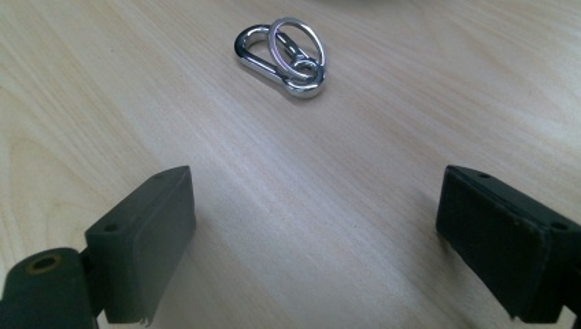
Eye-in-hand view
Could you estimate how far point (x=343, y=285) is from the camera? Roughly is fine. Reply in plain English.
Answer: The distance between the lens and point (x=343, y=285) is 91mm.
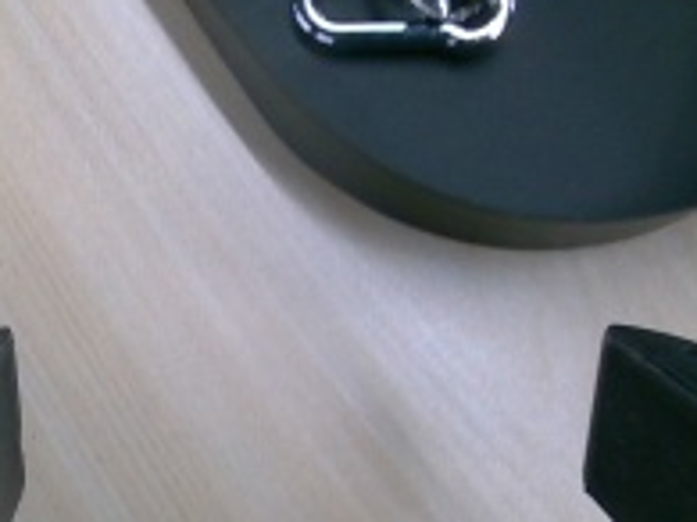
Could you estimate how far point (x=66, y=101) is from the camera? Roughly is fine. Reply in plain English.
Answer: The distance between the lens and point (x=66, y=101) is 176mm.
